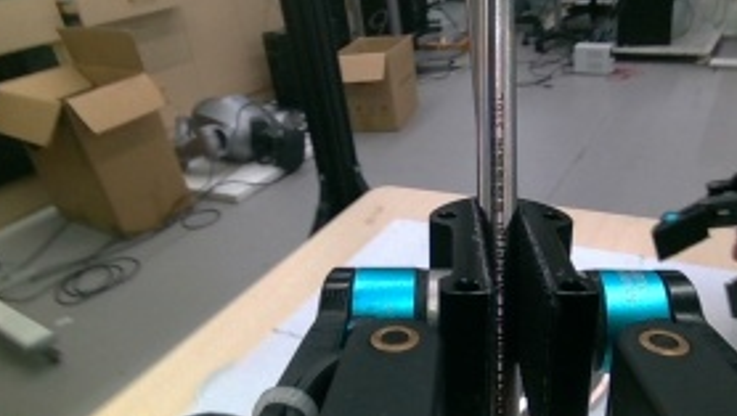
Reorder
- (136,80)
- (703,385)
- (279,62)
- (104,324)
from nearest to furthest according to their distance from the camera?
(703,385) → (104,324) → (136,80) → (279,62)

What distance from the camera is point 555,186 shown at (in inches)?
77.91

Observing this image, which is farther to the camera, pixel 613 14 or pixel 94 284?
pixel 613 14

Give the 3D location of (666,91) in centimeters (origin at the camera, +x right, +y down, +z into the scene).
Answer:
(146.1, -57.5, 267.2)

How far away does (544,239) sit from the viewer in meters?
0.089

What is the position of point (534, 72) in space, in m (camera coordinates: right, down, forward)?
(0.954, -0.776, 3.229)

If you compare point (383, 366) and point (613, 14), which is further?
point (613, 14)

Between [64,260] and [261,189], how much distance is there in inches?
27.74

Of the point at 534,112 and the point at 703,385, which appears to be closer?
the point at 703,385

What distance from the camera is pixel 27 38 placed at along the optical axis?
2396mm

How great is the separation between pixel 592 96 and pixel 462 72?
90.8 cm

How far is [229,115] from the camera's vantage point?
248.4cm

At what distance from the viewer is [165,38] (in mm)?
2819

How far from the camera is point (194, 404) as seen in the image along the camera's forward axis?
420mm

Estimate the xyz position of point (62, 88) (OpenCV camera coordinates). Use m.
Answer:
(-1.073, -0.421, 2.192)

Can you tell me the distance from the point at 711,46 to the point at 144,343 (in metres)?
3.167

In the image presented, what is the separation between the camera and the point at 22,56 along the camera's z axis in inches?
95.25

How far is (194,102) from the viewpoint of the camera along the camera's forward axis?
2974 mm

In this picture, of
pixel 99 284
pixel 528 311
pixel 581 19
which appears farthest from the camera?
pixel 581 19

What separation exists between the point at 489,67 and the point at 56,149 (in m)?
2.276

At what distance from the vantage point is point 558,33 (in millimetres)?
3824

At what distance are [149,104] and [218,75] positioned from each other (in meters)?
1.078

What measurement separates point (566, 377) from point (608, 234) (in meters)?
0.503
